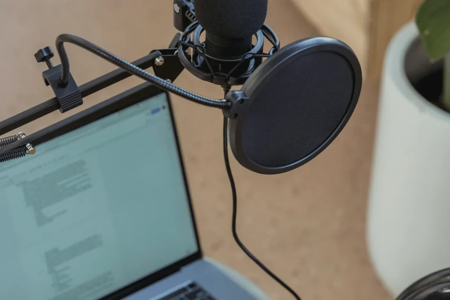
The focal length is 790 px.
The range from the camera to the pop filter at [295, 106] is 30 in.
